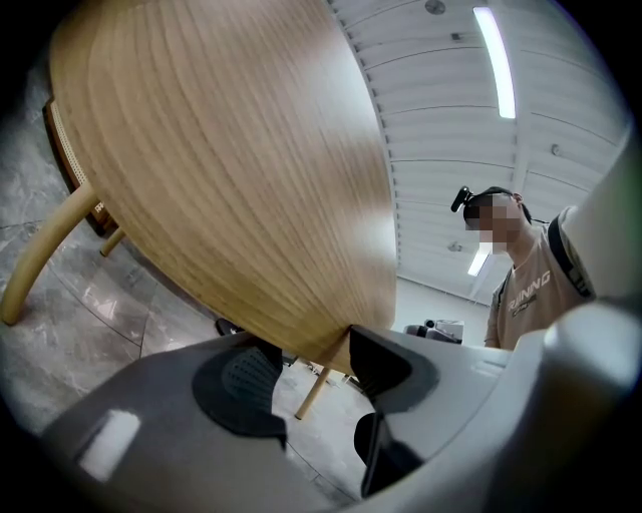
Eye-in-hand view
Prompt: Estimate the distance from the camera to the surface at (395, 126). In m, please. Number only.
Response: 1.70

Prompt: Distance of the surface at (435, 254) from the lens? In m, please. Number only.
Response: 2.80

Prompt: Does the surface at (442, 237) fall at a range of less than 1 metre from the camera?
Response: No.

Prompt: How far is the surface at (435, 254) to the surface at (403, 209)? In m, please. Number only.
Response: 1.27

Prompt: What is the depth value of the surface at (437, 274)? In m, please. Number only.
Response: 3.07

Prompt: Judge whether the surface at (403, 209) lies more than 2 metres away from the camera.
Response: Yes.

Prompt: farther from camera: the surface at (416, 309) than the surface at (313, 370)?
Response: Yes.

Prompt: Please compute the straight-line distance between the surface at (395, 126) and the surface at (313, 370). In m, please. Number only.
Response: 3.35

